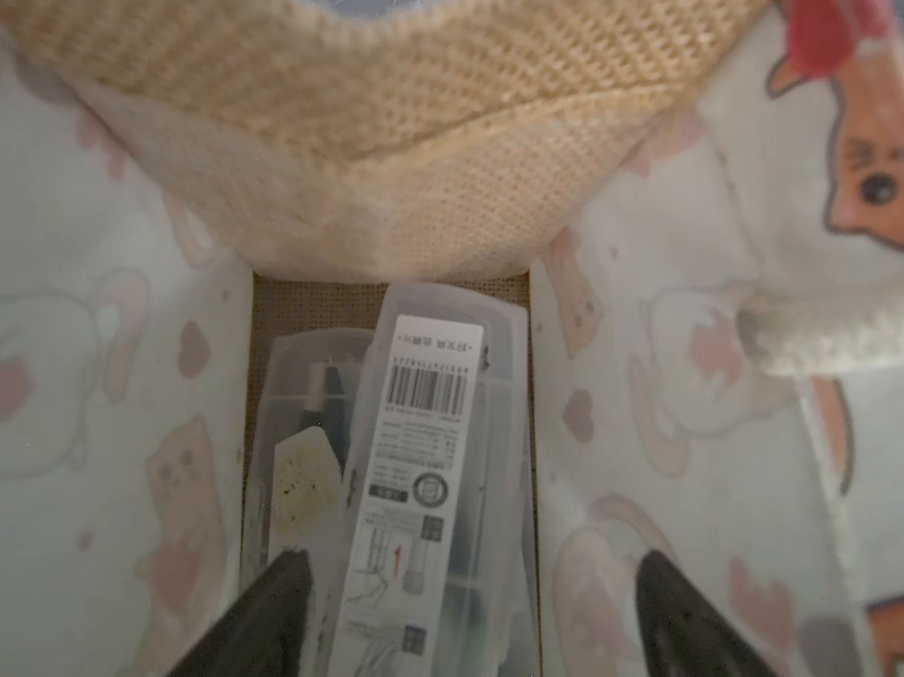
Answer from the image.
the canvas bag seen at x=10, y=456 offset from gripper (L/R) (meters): left 0.078
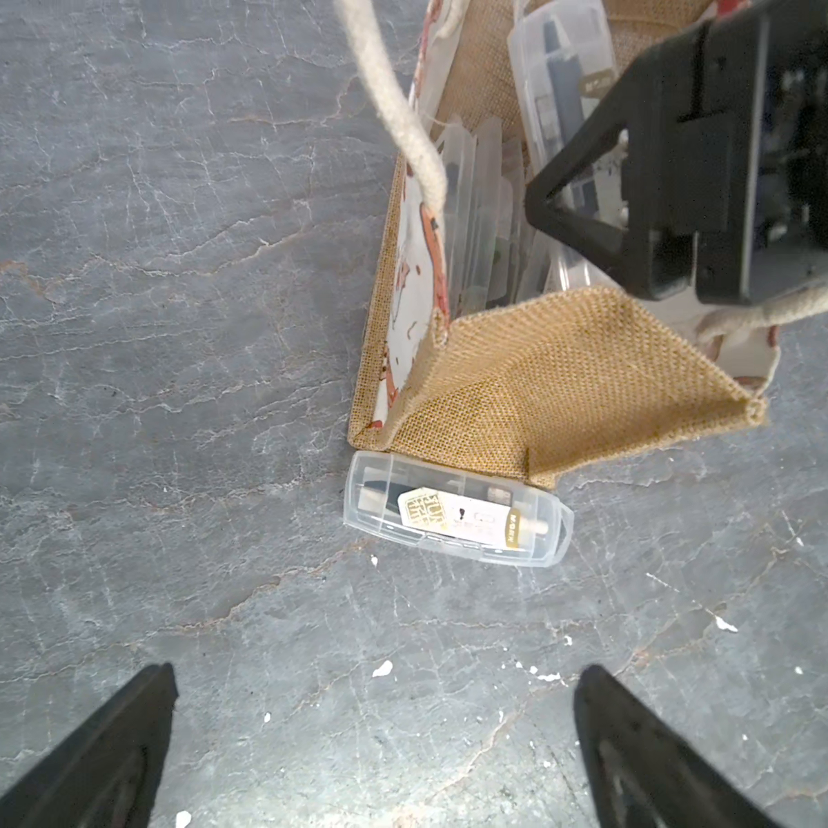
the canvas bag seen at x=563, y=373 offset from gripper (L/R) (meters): right 0.087
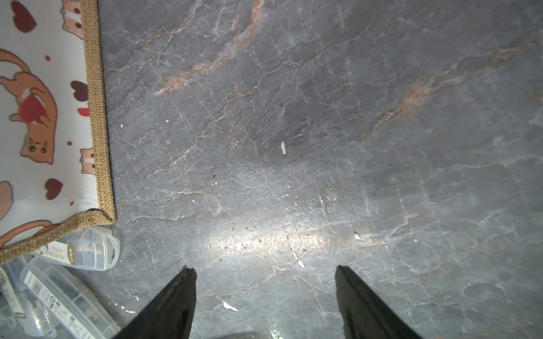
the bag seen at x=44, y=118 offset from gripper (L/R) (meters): left 0.161
